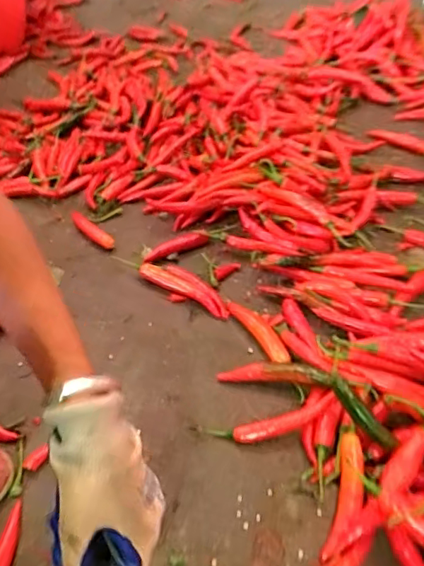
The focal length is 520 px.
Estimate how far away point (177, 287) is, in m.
0.71
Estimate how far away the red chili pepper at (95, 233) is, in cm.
81.0
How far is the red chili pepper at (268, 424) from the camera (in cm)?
54.3
